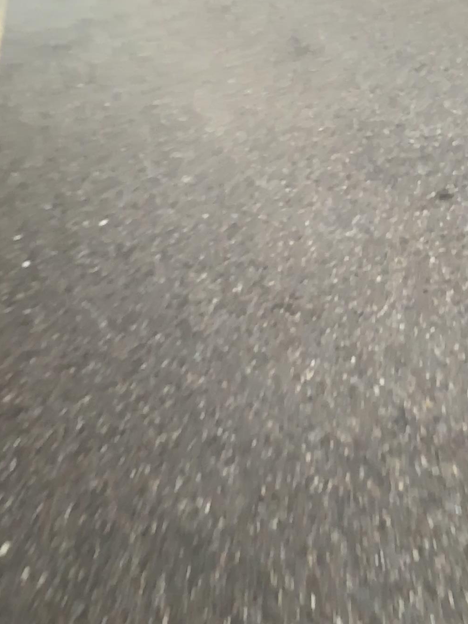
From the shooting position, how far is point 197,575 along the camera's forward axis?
63.6 inches

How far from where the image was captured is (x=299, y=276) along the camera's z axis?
2.40 m

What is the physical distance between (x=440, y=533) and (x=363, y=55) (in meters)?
3.07

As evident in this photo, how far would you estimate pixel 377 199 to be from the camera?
266 cm

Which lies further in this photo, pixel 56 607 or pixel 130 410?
pixel 130 410

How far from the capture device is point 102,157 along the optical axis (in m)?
3.72

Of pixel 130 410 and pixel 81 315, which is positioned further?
pixel 81 315

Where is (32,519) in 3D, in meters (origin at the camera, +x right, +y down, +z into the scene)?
(-0.49, 0.50, 1.88)

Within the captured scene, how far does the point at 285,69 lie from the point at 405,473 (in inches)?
116

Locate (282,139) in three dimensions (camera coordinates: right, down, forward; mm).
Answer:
(214, -768, 3304)

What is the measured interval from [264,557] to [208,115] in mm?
2668

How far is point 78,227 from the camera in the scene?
3141 millimetres

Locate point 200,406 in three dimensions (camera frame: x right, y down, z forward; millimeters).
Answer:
(-87, 251, 2036)

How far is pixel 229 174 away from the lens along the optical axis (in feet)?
10.3

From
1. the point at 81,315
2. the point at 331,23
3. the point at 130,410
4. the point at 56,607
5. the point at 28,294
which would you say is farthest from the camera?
the point at 331,23

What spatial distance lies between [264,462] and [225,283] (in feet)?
2.66

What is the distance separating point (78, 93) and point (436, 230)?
3.03 m

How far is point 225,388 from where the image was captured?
6.78 feet

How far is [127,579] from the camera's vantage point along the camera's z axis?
1.66m

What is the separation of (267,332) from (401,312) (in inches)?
15.4

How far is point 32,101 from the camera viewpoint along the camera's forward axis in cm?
481

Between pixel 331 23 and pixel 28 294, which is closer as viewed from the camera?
pixel 28 294

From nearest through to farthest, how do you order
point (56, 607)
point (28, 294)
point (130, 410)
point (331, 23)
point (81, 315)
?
point (56, 607)
point (130, 410)
point (81, 315)
point (28, 294)
point (331, 23)
